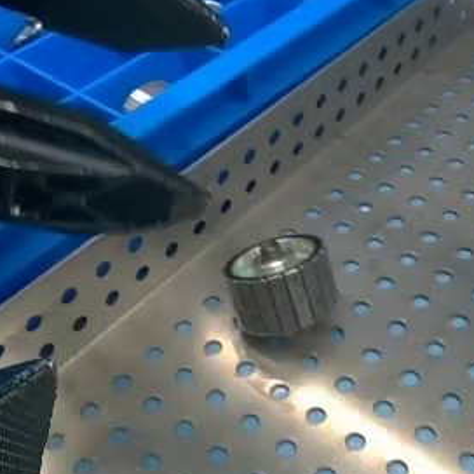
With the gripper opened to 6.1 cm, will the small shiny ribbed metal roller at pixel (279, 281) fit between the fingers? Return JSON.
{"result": true}
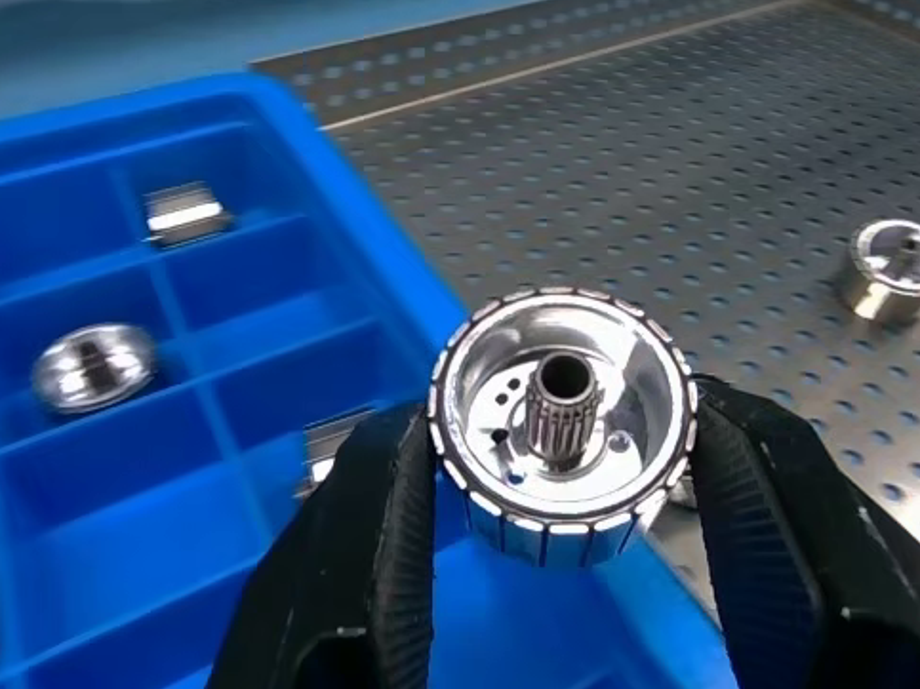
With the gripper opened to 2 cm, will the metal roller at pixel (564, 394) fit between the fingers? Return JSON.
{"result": false}
